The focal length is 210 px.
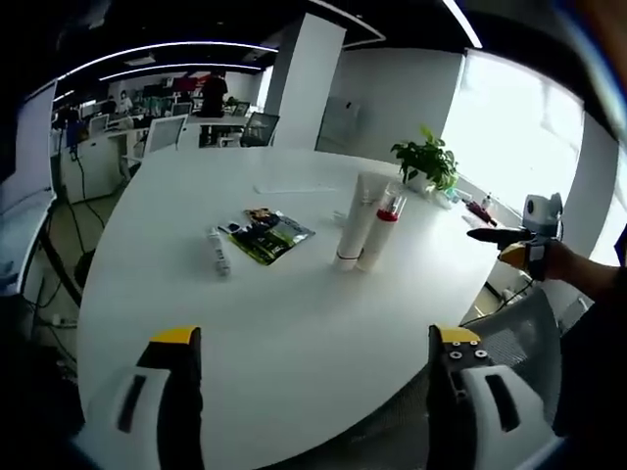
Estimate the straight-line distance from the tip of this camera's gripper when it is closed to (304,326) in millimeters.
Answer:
171

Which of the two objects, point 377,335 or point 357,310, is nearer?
point 377,335

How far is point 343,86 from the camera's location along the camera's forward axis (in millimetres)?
3106

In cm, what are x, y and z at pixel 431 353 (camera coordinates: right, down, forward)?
(5.7, 5.9, 7.9)

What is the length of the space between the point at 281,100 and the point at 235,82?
12.397ft

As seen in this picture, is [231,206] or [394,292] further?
[231,206]

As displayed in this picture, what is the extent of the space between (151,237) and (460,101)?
305.0 centimetres

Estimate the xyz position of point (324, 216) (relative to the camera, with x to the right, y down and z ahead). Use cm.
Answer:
(1.9, -4.9, 55.1)

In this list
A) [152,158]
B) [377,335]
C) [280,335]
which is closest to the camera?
[280,335]

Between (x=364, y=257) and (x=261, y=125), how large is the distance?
2.192m

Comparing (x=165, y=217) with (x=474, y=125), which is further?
(x=474, y=125)

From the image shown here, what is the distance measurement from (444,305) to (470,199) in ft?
4.906

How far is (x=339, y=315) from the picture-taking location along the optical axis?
0.302 meters

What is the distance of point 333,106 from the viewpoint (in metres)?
3.271

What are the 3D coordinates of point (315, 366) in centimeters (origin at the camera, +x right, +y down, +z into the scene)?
(-0.2, 16.8, 22.6)

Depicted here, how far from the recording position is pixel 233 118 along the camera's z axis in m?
2.491

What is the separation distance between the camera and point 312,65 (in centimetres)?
220.1

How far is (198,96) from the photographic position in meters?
3.149

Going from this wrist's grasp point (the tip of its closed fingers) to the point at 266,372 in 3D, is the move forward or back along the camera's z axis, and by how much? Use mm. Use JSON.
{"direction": "forward", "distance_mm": 81}

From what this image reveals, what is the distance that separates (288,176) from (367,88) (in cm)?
311.1

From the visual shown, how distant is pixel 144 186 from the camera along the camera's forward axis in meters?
0.480

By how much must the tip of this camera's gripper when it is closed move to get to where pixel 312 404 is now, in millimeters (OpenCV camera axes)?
(-4, 147, 56)

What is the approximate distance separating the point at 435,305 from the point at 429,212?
58.7cm

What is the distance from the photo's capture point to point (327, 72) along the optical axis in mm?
2379

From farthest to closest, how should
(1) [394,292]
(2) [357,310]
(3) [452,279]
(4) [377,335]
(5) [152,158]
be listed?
(5) [152,158] → (3) [452,279] → (1) [394,292] → (2) [357,310] → (4) [377,335]

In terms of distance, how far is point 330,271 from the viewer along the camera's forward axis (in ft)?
1.251

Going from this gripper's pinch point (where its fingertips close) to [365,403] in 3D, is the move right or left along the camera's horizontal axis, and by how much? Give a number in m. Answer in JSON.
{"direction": "right", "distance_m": 0.063}
